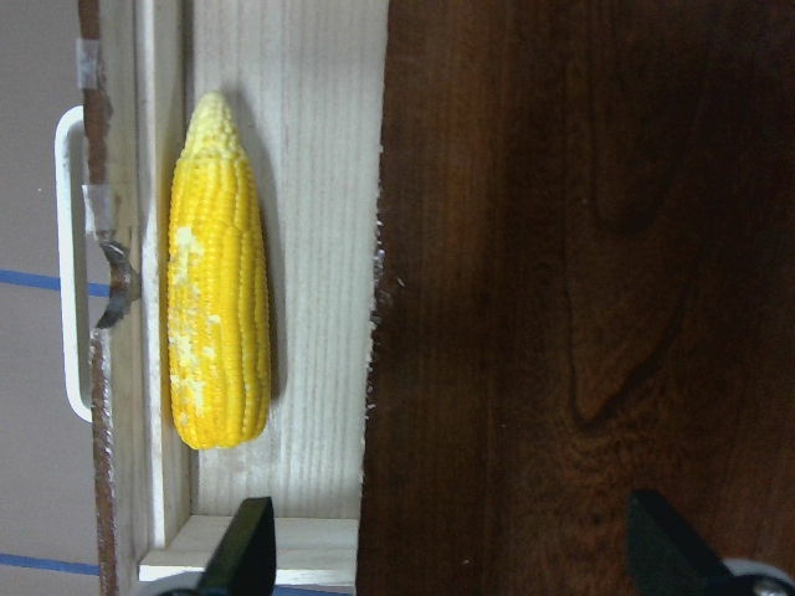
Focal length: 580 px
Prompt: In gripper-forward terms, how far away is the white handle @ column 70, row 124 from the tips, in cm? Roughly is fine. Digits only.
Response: 15

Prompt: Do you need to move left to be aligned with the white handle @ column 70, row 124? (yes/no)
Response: Yes

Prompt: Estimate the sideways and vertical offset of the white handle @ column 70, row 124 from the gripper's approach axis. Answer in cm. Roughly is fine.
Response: left by 18 / up by 13

